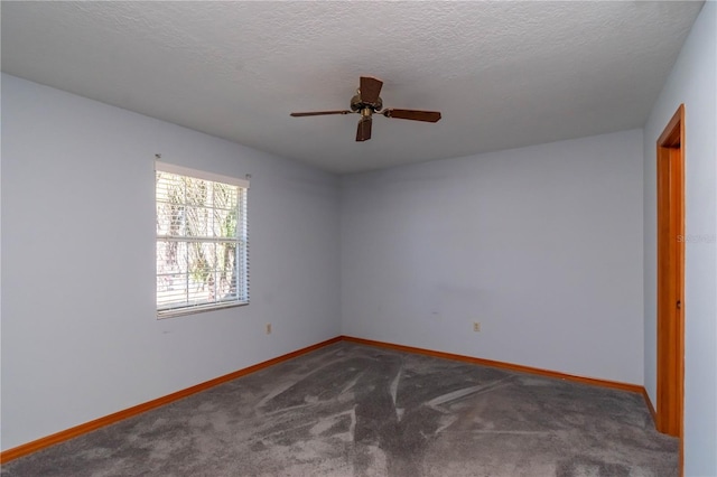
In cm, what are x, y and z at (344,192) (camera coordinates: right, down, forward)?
(-20, -68, 528)

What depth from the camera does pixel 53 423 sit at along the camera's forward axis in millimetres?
2453

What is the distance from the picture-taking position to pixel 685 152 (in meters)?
1.92

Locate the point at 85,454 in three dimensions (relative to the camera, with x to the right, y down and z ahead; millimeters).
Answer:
(-1752, 1385, 2332)

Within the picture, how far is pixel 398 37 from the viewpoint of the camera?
1.89m

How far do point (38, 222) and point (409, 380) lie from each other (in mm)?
3276

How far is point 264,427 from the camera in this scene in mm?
2668

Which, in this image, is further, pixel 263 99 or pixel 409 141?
pixel 409 141

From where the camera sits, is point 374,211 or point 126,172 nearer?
point 126,172

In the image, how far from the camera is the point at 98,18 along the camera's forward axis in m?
1.75

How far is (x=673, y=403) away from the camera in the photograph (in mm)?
2498

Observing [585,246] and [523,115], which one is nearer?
[523,115]

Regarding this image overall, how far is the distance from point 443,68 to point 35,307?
3.05 metres

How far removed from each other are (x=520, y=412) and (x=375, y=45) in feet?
9.37

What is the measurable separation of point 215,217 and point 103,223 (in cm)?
102

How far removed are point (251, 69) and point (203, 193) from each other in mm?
1650

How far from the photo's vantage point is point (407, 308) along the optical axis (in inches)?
185

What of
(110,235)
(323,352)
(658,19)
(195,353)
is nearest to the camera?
(658,19)

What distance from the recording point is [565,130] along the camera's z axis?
3.38 m

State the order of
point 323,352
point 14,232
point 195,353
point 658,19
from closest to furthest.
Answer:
point 658,19, point 14,232, point 195,353, point 323,352

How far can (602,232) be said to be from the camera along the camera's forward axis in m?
3.51

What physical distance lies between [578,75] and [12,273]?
3814 mm

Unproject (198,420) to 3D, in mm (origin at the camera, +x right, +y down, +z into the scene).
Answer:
(-1225, 1397, 2785)
